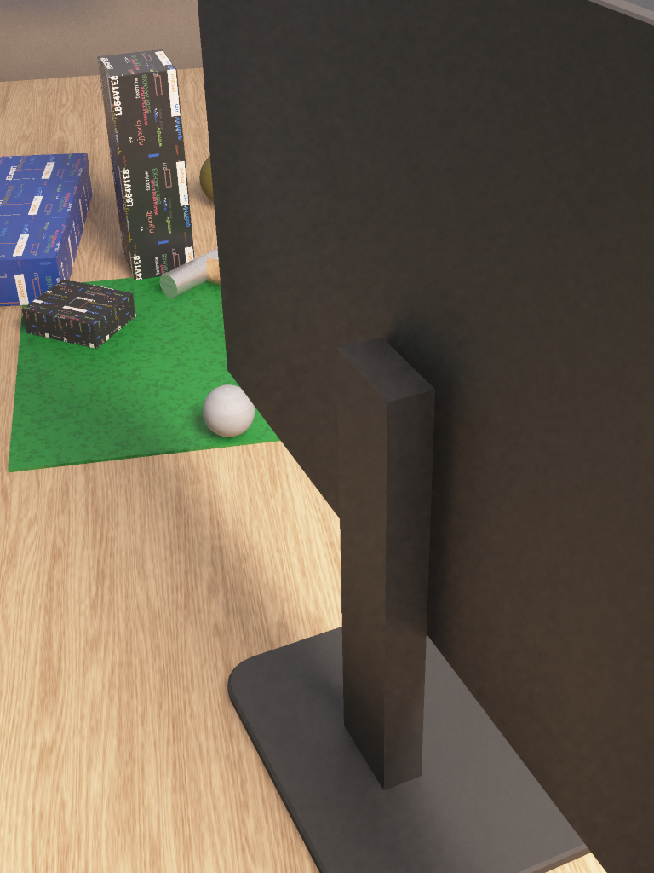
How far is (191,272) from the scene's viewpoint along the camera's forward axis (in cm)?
121.9

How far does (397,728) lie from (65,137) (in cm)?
120.8

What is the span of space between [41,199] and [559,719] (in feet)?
3.24

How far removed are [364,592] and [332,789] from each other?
137mm

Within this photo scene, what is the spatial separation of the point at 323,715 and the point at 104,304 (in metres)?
0.56

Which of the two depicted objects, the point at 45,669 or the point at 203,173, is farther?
the point at 203,173

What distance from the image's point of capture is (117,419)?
1.03 m

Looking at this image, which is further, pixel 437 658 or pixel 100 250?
pixel 100 250

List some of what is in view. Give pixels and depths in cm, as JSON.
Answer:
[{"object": "ball", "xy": [228, 411], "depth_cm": 97.6}]

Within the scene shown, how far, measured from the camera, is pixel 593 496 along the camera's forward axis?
440 millimetres

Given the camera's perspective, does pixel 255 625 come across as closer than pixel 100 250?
Yes

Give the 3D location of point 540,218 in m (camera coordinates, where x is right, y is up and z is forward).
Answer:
(0.078, 0.079, 0.425)

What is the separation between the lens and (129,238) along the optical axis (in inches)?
48.34

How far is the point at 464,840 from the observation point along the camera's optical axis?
2.147ft

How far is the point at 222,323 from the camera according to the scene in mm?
1172

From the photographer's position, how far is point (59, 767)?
71.6 centimetres

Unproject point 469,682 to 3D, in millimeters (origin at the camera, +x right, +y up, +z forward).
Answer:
(73, -125, 593)

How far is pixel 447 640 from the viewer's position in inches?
23.88
